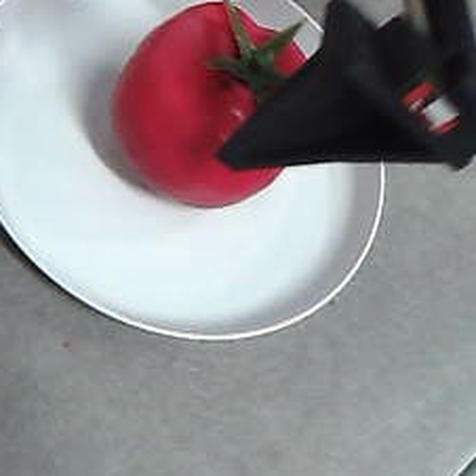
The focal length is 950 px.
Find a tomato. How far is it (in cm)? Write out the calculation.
Position in the image: (188, 89)
Edges: (183, 200), (225, 5)
Apparent size = sqrt((225 - 183)^2 + (200 - 5)^2) = 199 px
Physical size: about 7.9 cm
Depth = focal length * physical size / apparent size = 950 * 7.9 / 199 = 37.7 cm
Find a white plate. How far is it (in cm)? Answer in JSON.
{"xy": [239, 270], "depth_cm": 41.4}
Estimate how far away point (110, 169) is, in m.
0.41
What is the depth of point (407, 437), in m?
0.42
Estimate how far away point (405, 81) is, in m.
0.30
